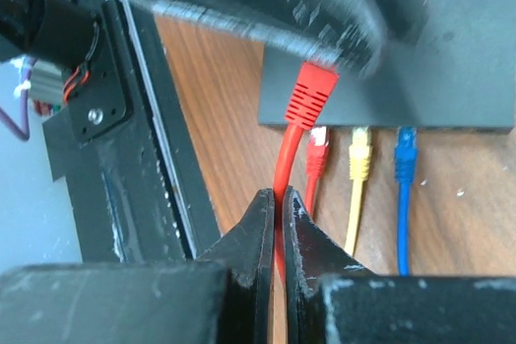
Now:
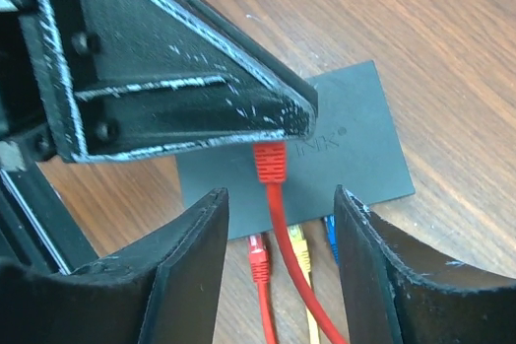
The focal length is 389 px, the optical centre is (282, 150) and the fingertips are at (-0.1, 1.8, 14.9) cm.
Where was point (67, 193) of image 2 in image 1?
[171, 51]
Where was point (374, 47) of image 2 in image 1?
out of view
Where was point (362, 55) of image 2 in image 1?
out of view
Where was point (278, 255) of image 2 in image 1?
[337, 157]
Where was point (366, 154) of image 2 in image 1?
[468, 69]
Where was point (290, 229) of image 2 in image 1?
[356, 130]
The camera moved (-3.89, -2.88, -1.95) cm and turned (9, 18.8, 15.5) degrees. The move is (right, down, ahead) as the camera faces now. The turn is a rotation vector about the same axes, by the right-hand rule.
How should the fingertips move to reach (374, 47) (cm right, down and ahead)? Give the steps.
Match in image 1: out of view, so can't triangulate
Depth by eye ≈ 30.5 cm
Right of the camera = (x − centre x) × depth / focal length = (374 − 282) × 30.5 / 389 = 7.2 cm
Down from the camera = (y − centre y) × depth / focal length = (47 − 150) × 30.5 / 389 = -8.1 cm
Offset = (right, down, depth) − fingertips = (7.2, -8.1, 30.5) − (-0.1, 1.8, 14.9) = (7.3, -9.9, 15.6) cm
Between the fingers? no
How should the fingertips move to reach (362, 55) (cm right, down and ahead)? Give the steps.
Match in image 1: out of view, so can't triangulate
Depth by eye ≈ 30.5 cm
Right of the camera = (x − centre x) × depth / focal length = (362 − 282) × 30.5 / 389 = 6.3 cm
Down from the camera = (y − centre y) × depth / focal length = (55 − 150) × 30.5 / 389 = -7.4 cm
Offset = (right, down, depth) − fingertips = (6.3, -7.4, 30.5) − (-0.1, 1.8, 14.9) = (6.4, -9.2, 15.6) cm
Between the fingers? no
